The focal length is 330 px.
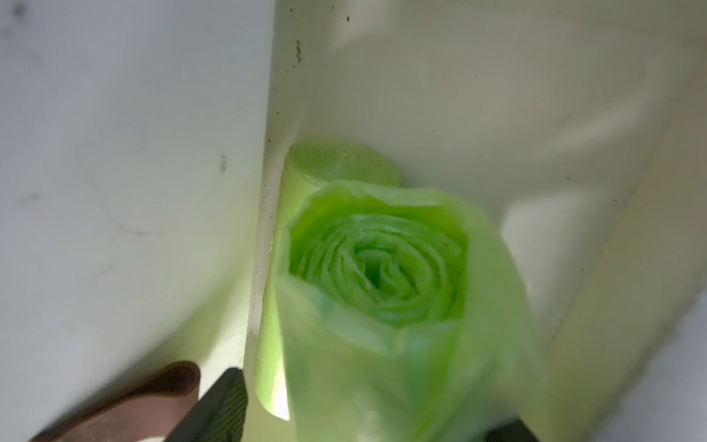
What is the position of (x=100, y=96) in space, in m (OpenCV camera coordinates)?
(-0.047, -0.022, 0.059)

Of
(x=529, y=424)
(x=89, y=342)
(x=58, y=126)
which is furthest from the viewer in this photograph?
(x=529, y=424)

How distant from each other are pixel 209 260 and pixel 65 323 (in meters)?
0.035

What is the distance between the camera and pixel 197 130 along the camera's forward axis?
79mm

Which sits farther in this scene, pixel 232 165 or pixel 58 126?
pixel 232 165

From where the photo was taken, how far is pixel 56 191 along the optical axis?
0.060 meters

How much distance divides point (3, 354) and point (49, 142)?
40 millimetres

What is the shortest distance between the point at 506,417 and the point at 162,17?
10.4 centimetres

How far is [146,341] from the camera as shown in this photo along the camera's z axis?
93 mm

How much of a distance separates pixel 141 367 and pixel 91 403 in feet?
0.040

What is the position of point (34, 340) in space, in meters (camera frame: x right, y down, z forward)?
(-0.064, 0.022, 0.068)

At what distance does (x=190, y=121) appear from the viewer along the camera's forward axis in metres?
0.076

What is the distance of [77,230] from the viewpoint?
0.216ft

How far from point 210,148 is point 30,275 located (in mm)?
42

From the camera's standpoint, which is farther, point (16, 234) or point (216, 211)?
point (216, 211)

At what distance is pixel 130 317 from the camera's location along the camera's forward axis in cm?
8.5

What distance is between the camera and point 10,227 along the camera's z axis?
0.187 feet

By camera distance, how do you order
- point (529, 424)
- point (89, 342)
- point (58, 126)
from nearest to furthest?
point (58, 126)
point (89, 342)
point (529, 424)

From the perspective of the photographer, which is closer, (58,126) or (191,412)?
(58,126)

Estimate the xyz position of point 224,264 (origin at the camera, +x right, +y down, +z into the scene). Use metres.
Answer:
(-0.041, 0.013, 0.106)

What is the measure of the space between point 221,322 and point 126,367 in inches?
1.19

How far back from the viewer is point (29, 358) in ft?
0.227

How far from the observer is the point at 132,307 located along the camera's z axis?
8.4 cm
